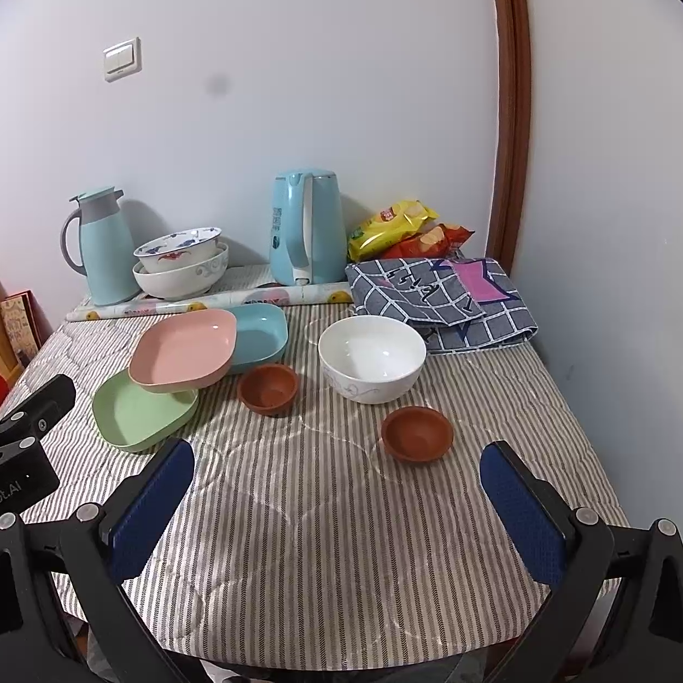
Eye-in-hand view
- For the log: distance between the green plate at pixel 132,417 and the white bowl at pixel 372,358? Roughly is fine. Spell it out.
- thirty-two centimetres
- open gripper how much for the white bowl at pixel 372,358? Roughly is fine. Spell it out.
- twelve centimetres
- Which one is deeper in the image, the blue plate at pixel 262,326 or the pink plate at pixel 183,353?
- the blue plate
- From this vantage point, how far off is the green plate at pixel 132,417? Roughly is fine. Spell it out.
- thirty-seven centimetres
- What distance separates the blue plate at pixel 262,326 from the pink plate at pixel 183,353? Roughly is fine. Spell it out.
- fourteen centimetres
